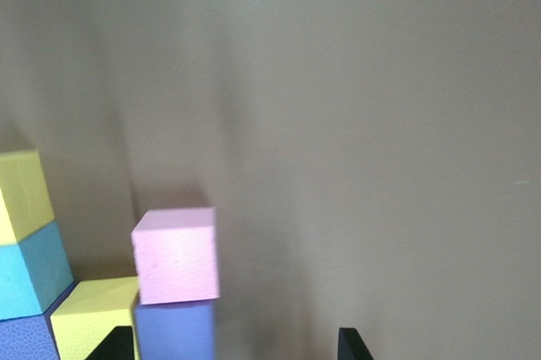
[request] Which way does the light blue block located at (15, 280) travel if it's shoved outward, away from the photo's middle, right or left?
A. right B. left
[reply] B
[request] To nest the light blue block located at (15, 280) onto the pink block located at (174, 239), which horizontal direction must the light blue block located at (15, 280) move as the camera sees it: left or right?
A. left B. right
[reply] B
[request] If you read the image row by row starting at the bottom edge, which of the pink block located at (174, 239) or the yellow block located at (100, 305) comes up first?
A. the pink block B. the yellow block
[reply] B
